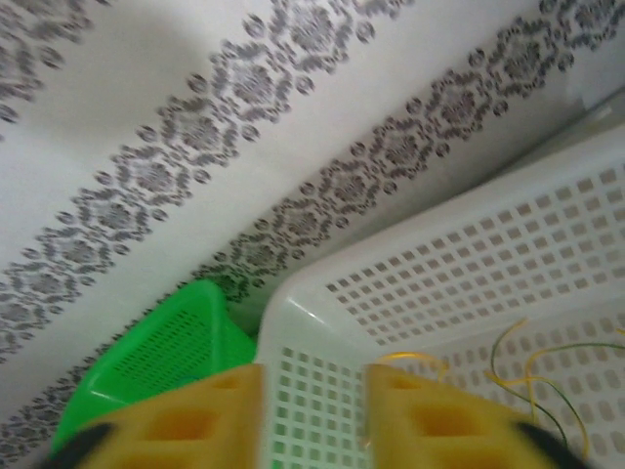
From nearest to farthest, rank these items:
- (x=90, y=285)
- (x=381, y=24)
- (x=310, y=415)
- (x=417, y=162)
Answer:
(x=310, y=415)
(x=381, y=24)
(x=417, y=162)
(x=90, y=285)

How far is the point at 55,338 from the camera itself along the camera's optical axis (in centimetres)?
44.3

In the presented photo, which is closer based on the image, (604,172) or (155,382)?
(604,172)

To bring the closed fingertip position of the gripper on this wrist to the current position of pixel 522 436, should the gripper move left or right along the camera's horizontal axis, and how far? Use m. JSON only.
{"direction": "right", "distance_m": 0.033}

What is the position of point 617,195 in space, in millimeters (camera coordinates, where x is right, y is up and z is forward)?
(163, 23, 203)

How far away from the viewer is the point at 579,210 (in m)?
0.212

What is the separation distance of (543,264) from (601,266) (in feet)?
0.105

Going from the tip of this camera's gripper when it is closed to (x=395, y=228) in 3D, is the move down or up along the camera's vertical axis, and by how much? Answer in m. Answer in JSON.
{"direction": "up", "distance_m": 0.042}

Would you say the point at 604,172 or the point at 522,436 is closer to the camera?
the point at 522,436

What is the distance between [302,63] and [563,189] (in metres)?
0.199

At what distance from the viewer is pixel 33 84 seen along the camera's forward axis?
0.272m

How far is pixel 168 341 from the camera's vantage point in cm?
44.1

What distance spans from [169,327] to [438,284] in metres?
0.306

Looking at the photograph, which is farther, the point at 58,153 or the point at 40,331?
the point at 40,331

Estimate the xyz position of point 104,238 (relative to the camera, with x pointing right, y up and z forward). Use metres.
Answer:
(-0.200, 0.000, 0.367)

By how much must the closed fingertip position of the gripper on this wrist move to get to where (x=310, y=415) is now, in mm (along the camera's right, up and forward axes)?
(-2, -81, 158)

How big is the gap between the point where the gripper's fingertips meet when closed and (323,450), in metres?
0.179

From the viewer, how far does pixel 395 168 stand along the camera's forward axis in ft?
1.199

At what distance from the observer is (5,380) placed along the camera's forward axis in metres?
0.477

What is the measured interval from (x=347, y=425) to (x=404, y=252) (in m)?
0.127

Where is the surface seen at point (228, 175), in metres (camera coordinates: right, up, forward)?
(-0.076, 0.056, 0.343)

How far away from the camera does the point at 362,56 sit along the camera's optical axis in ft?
0.967

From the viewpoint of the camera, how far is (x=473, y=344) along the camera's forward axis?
276 mm

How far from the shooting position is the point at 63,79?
0.896 ft

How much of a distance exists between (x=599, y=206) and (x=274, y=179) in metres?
0.243

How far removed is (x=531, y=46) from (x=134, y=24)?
0.996 feet

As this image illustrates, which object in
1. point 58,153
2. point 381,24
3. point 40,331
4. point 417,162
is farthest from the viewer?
point 40,331
